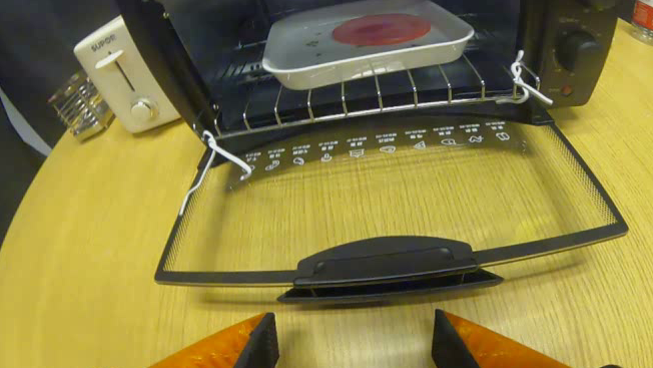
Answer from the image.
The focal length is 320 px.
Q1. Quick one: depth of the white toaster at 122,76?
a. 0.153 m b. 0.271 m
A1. b.

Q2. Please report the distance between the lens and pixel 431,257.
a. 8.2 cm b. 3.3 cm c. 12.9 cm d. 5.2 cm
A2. c.

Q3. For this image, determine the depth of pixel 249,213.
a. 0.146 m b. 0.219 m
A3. b.

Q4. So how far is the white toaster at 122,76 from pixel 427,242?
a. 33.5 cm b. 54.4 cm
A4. a.

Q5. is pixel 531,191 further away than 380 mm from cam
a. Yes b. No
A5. b.

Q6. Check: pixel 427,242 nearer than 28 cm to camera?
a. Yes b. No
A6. a.

